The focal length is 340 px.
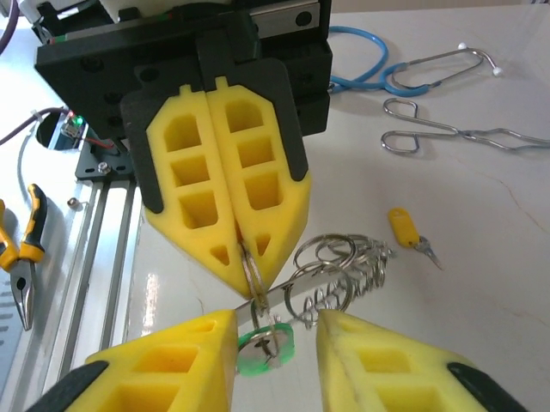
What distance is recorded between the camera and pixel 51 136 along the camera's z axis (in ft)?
1.41

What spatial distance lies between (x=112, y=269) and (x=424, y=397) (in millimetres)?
323

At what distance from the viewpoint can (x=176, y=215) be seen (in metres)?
0.10

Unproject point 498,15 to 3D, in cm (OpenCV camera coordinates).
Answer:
(40.7, -34.5, 60.4)

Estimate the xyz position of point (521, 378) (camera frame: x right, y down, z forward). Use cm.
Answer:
(20.1, 14.0, 27.1)

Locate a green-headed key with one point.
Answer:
(262, 348)

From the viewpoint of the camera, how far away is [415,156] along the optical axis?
1.335 feet

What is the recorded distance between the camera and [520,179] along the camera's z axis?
0.39 m

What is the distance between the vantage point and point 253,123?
0.11m

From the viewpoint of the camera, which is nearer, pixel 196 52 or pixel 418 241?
pixel 196 52

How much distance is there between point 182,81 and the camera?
0.354 ft

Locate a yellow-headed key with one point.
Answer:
[404, 227]

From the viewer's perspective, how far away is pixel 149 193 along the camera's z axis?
0.327ft

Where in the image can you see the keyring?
[344,263]

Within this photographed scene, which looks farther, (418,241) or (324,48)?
(418,241)

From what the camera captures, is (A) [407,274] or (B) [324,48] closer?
(B) [324,48]

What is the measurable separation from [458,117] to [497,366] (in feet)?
1.02

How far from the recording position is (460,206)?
366mm

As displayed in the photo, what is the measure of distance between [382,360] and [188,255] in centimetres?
5.8

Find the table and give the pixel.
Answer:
(481, 283)

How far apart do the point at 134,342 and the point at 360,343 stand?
1.89 inches
